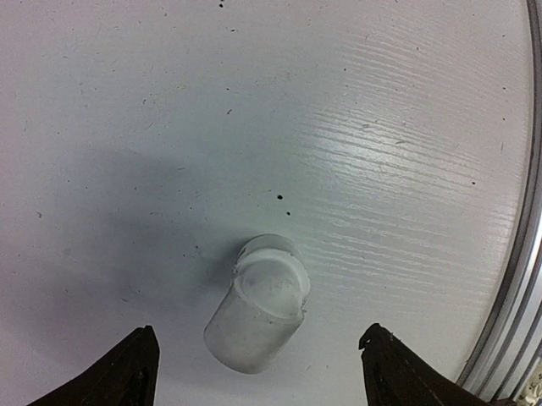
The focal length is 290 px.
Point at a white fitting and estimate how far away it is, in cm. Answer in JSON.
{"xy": [258, 315], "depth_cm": 10.1}
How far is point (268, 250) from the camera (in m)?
0.13
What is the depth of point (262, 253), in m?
0.13
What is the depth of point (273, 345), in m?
0.10
